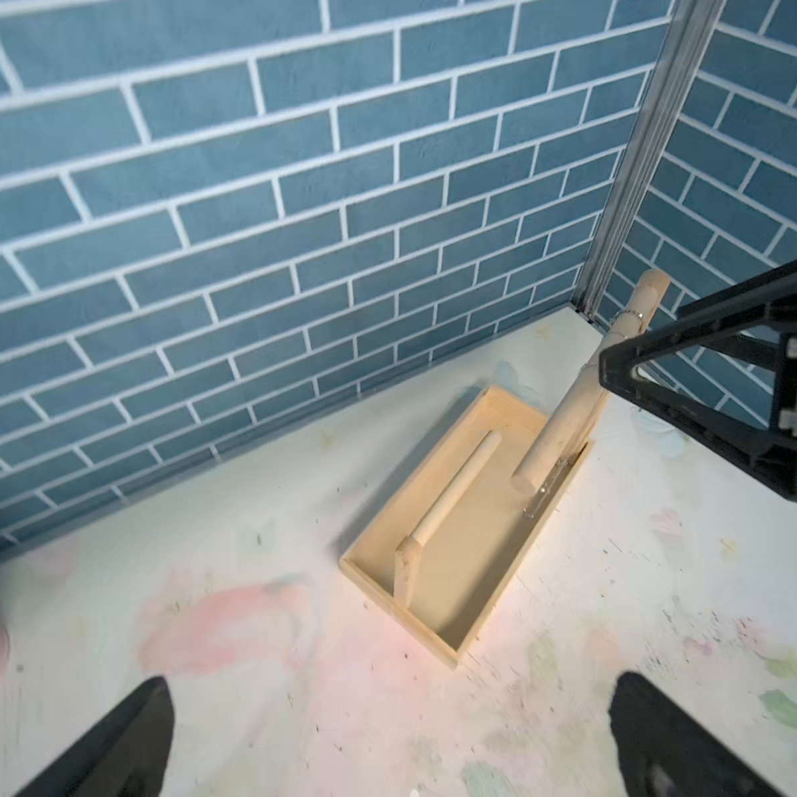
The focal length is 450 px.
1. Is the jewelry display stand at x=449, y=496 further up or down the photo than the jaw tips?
In the photo, the jewelry display stand at x=449, y=496 appears further up.
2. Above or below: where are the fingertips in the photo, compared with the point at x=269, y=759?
The fingertips appear above the point at x=269, y=759 in the photo.
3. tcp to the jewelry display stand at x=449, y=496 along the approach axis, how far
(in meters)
0.254 m more.
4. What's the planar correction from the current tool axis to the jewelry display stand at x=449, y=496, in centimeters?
The alignment correction needed for the jewelry display stand at x=449, y=496 in the tool frame is 4.9 cm to the right and 13.5 cm down.
